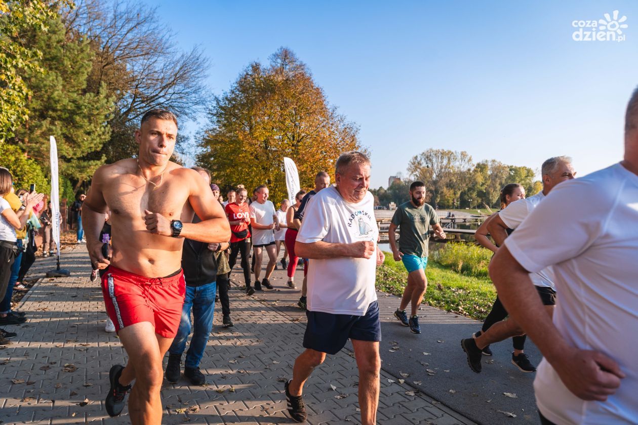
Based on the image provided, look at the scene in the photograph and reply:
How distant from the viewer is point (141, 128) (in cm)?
312

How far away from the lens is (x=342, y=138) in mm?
29469

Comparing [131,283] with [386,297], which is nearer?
[131,283]

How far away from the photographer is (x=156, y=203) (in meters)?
3.02

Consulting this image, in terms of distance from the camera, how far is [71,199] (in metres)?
27.3

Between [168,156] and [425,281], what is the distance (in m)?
4.19

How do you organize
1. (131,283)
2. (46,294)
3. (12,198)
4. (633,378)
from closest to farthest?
(633,378) → (131,283) → (12,198) → (46,294)

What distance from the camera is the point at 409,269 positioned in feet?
20.4

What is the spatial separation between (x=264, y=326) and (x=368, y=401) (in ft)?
12.1

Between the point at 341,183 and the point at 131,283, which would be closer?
the point at 131,283

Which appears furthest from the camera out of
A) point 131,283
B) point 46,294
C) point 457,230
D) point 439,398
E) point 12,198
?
point 457,230

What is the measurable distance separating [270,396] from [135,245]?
2061 mm

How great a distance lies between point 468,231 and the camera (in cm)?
3431

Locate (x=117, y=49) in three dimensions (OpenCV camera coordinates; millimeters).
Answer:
(-13415, -10884, 28312)

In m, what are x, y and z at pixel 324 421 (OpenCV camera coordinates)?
(0.05, 1.77, 3.60)

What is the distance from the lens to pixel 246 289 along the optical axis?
29.6 feet

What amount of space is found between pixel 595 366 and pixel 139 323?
2.48 m

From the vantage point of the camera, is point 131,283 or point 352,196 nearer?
point 131,283

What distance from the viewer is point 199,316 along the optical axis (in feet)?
14.5

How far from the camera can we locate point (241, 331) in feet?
20.6

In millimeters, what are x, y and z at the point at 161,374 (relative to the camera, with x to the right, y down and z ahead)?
(-1001, 1026, 2695)

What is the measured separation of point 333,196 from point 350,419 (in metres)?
1.92

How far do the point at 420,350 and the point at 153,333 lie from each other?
371 centimetres
